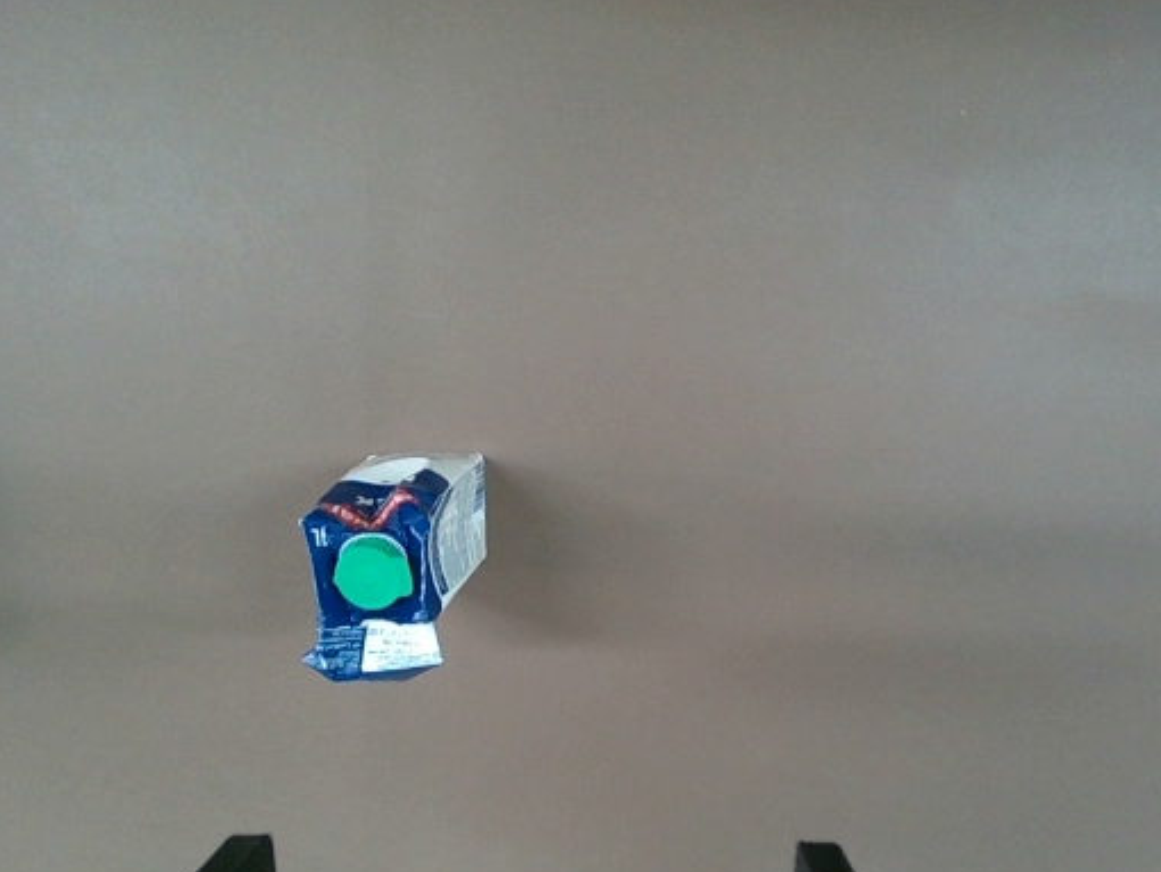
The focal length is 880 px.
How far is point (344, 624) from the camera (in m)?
0.396
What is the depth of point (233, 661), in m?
0.603
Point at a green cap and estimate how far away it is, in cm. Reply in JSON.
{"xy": [372, 572], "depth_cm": 38.8}
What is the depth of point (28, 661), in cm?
60.2
